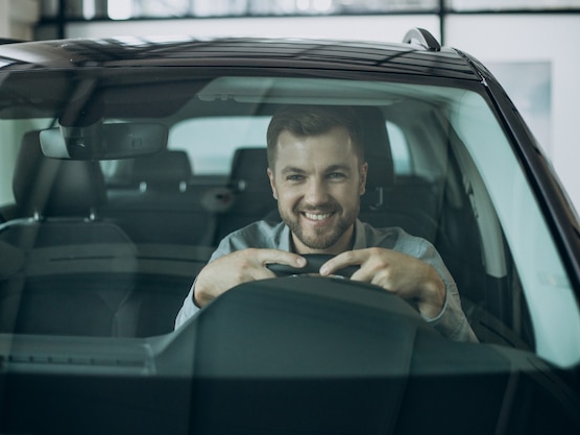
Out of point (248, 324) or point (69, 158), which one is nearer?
point (248, 324)

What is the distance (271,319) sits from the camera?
3.74 feet

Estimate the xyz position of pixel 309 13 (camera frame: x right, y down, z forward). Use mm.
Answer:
(172, -1818, 7198)

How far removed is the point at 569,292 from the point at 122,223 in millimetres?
914

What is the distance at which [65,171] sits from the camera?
5.23 ft

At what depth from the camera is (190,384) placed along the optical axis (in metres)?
1.09

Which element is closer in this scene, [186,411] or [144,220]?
[186,411]

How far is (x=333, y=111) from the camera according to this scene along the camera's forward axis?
1333mm

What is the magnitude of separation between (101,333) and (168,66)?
0.45 meters

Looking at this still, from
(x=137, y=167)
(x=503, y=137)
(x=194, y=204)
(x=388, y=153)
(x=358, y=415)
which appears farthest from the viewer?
(x=137, y=167)

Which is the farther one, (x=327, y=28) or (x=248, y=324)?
(x=327, y=28)

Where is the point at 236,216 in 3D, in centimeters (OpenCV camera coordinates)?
(-11, 0, 173)

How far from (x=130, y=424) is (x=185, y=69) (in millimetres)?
599

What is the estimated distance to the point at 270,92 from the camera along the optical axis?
1.37 m

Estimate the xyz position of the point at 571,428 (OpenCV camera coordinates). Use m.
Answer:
(0.34, 0.26, 0.98)

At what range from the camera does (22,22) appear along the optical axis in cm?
686

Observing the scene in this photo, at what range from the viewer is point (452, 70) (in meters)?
1.39

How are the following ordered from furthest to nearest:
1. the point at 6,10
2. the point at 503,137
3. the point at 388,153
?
the point at 6,10 → the point at 388,153 → the point at 503,137

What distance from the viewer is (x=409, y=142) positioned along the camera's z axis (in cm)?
313

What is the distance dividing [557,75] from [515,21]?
618 mm

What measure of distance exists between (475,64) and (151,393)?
2.72ft

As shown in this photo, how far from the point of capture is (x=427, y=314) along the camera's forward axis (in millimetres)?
1205

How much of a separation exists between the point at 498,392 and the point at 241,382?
34cm
